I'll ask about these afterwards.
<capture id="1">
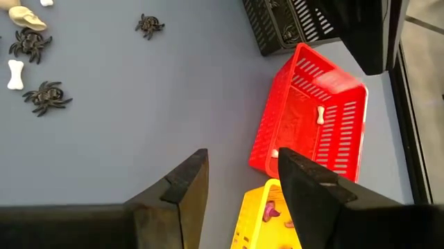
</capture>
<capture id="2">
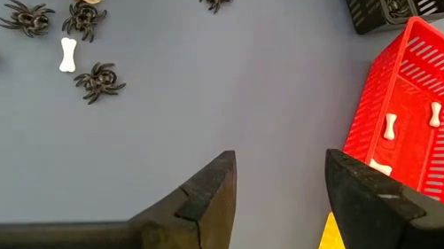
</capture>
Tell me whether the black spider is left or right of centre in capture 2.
left
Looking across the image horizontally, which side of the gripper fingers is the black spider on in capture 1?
left
